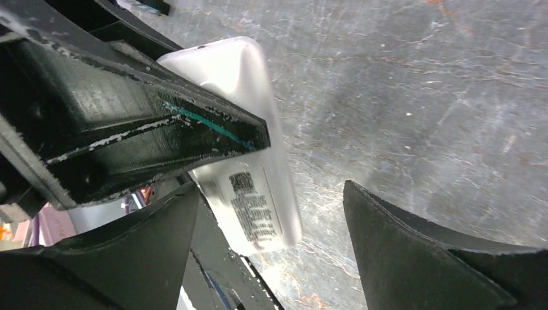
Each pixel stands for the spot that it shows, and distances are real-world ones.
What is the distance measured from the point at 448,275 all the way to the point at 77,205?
123 mm

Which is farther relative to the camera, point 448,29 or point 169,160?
point 448,29

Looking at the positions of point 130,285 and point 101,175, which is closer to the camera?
point 130,285

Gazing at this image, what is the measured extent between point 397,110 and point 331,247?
132 millimetres

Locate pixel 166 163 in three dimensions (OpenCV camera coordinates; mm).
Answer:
(-45, 3, 118)

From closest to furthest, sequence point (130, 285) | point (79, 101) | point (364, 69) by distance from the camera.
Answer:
point (130, 285), point (79, 101), point (364, 69)

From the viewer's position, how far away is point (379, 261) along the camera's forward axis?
0.326ft

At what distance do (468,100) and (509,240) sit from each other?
0.318ft

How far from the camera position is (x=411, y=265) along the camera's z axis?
0.076 meters

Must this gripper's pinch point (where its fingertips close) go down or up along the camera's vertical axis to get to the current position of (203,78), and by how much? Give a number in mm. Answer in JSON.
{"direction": "up", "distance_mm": 48}

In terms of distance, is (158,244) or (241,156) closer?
(158,244)

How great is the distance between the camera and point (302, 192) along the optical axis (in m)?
0.274

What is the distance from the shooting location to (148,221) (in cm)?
9.1

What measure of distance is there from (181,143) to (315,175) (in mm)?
174

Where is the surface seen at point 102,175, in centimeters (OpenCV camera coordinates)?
(-7.2, 0.8, 11.7)

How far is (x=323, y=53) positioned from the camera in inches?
10.47

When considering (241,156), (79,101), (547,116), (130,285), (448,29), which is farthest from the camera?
(448,29)

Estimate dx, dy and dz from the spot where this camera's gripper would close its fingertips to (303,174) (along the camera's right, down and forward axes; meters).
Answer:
(0.032, 0.001, 0.125)

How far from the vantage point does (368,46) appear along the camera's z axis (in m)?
0.240

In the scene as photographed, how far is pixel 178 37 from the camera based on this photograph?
412 millimetres

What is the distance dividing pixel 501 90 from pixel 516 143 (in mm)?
36

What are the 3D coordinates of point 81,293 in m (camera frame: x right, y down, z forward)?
(-0.042, 0.030, 0.060)

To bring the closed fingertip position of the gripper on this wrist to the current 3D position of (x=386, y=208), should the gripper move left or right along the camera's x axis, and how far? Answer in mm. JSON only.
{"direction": "right", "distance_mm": 43}

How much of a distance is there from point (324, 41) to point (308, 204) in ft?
0.514

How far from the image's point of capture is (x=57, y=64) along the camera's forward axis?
91 mm

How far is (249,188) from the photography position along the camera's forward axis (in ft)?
0.458

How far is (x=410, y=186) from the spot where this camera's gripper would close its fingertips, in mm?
127
